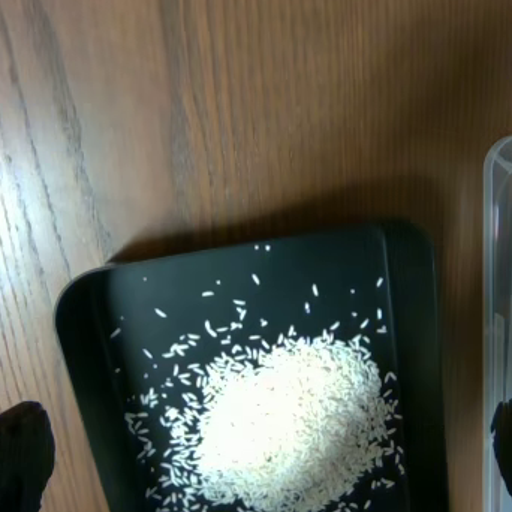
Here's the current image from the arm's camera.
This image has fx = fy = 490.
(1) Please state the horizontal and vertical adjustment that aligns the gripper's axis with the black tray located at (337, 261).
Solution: It's 3.9 centimeters right and 5.5 centimeters down in the gripper's frame.
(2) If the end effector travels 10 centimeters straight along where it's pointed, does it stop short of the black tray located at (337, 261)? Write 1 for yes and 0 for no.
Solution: 1
